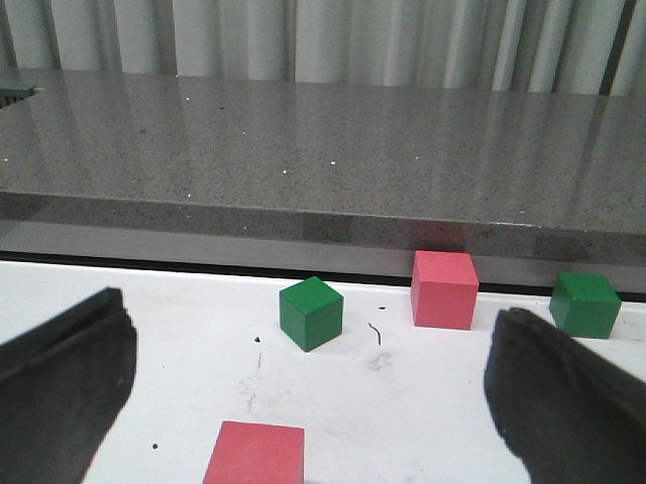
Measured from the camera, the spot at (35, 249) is 63.6 centimeters away.
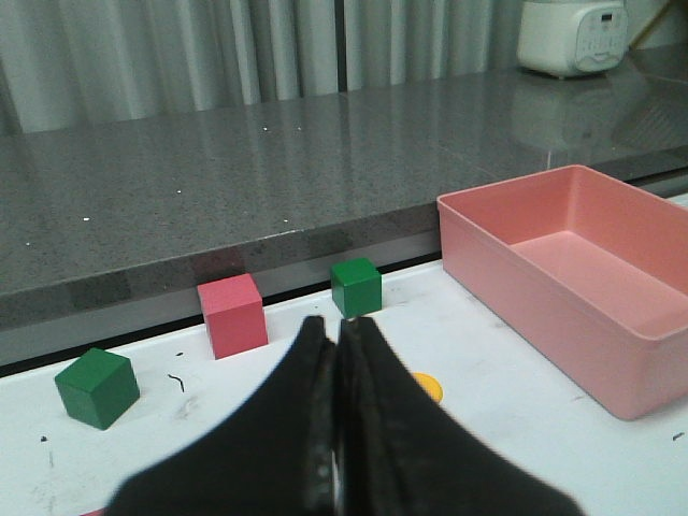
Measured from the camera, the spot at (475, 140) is 89.2 centimeters away.
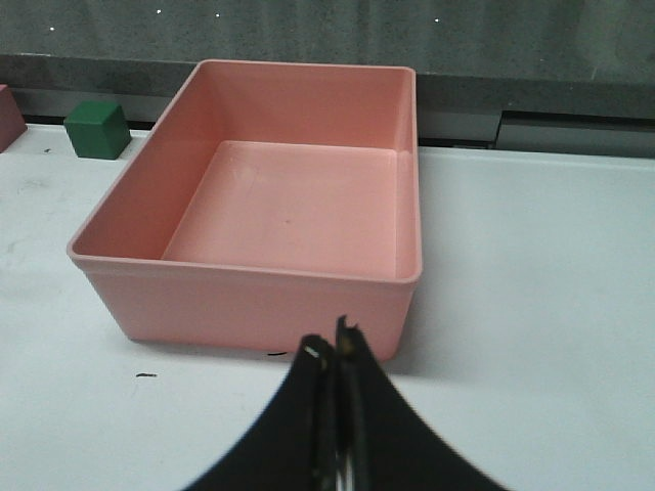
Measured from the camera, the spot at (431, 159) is 59.8 centimeters away.
